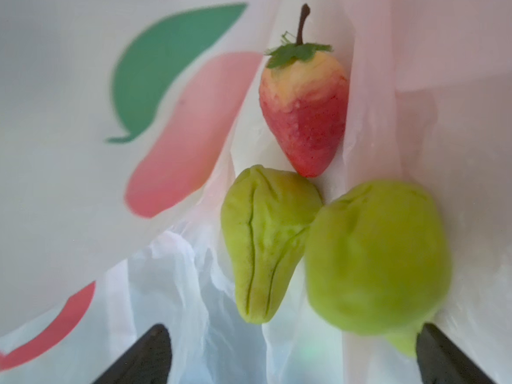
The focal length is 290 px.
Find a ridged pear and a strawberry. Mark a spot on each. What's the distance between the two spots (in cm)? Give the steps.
Ridged pear: pixel (266, 244), depth ≈ 17.5 cm
Strawberry: pixel (302, 112), depth ≈ 14.4 cm
Gap in the image plane ≈ 7.1 cm
Depth gap = 17.5 − 14.4 = 3.1 cm
Total distance = √(gap in the image plane² + depth gap²) = √(7.1² + 3.1²) = 7.7 cm
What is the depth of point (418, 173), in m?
0.139
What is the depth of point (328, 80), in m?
0.140
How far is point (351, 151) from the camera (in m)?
0.158
